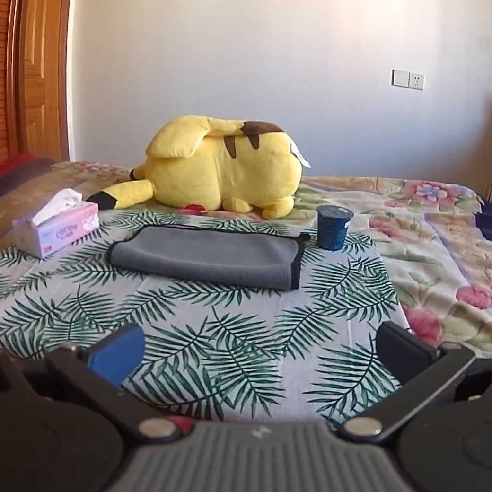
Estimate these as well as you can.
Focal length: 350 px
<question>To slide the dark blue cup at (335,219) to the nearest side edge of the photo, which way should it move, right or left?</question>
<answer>right</answer>
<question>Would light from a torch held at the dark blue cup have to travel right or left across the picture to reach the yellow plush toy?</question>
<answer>left</answer>
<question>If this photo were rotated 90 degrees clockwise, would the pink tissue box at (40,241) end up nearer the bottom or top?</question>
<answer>top</answer>
